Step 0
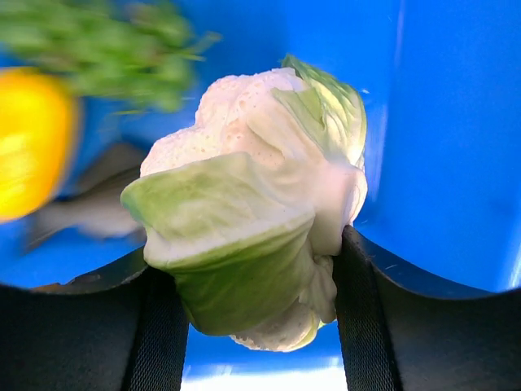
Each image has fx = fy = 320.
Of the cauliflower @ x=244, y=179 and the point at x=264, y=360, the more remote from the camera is the point at x=264, y=360.
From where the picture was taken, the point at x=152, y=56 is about 23.1 centimetres away.
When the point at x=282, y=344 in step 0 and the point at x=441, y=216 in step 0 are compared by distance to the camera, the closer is the point at x=282, y=344 in step 0.
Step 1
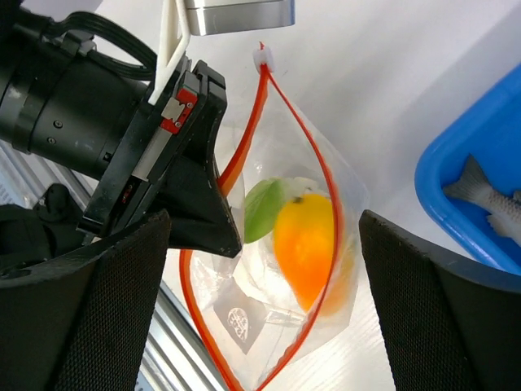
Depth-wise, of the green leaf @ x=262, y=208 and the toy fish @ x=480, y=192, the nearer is the green leaf.
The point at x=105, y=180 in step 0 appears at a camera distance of 25.8 centimetres.
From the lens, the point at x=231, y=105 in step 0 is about 11.0 centimetres away.
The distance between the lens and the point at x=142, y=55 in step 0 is 23.0 centimetres.
